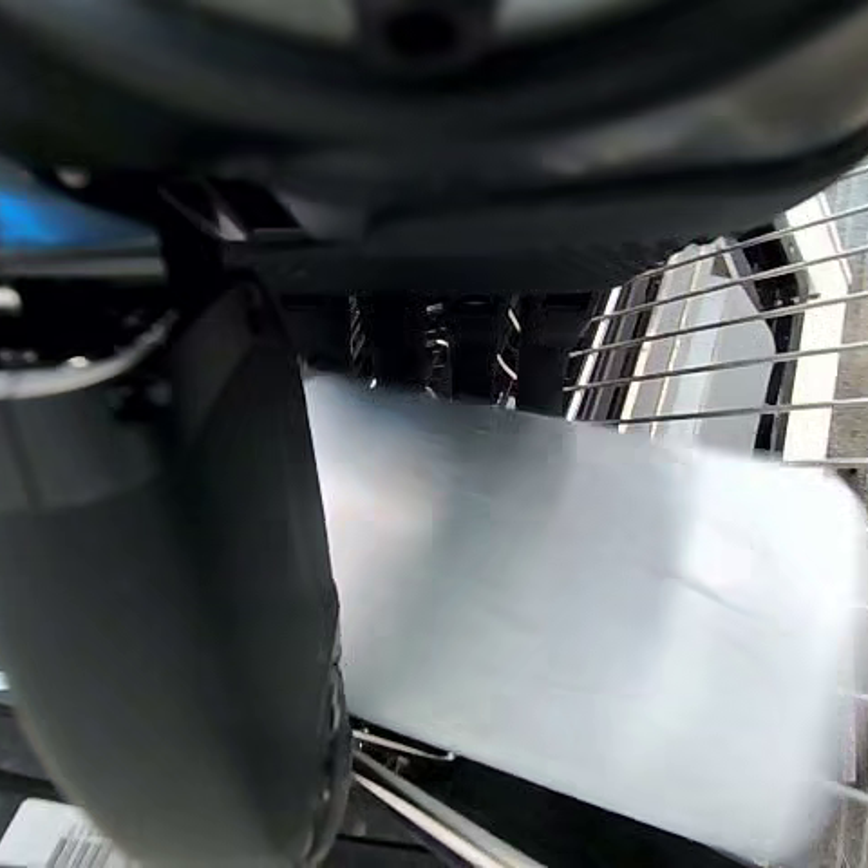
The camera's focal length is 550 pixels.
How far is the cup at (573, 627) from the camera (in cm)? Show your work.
Physical size ≈ 6.4 cm
Endpoints: (543, 786), (611, 431)
Apparent size = √((611 − 543)² + (786 − 431)²) = 361 px
Distance = focal length × physical size / apparent size = 550 × 6.4 / 361 = 9.8 cm
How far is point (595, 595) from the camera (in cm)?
10.1
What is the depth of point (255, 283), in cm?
6.2
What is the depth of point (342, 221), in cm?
6.2
